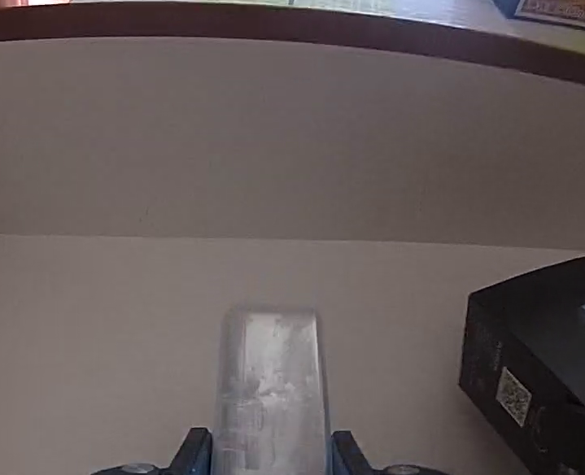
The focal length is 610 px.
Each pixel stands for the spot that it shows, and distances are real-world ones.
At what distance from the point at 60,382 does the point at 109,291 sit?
44 mm

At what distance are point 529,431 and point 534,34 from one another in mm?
345

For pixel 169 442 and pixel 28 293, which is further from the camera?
pixel 28 293

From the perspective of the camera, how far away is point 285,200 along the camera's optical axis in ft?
0.801

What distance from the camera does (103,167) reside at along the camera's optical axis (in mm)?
218

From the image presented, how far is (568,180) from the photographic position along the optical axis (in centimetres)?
24.3

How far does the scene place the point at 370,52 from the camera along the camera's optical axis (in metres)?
0.189

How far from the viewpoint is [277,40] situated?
183mm

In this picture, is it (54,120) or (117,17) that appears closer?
(117,17)

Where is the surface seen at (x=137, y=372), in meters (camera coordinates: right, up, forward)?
(-0.059, -0.051, 0.220)

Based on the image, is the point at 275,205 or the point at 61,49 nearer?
the point at 61,49

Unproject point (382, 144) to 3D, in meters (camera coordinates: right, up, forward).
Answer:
(0.034, 0.035, 0.223)

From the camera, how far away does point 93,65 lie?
0.181 meters

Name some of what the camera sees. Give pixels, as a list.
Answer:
- clear plastic packet [272,420]

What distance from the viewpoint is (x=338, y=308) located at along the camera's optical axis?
0.249m

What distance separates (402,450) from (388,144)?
0.115 metres

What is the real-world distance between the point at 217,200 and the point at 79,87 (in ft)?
0.248

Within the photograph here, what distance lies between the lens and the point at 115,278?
0.242m
